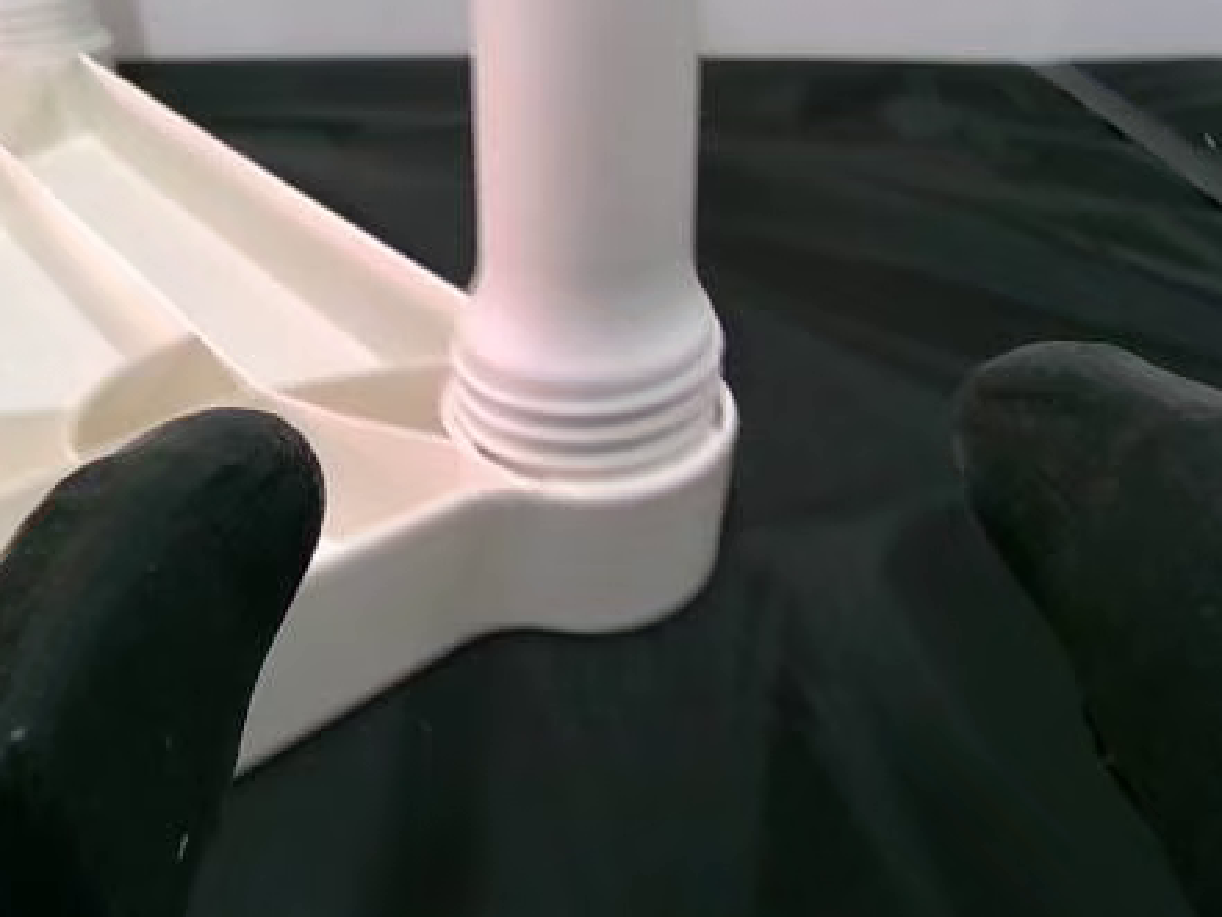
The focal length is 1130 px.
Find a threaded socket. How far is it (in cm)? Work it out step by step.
Location: (586, 405)
Edge pixels: (448, 418), (718, 391)
Apparent span = √((718 - 448)² + (418 - 391)²) = 271 px
Physical span ≈ 5.0 cm
Depth = focal length · physical span / apparent span = 1130 · 5.0 / 271 = 20.8 cm
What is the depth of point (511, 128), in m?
0.187
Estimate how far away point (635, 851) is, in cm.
16.2
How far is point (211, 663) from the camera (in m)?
0.078
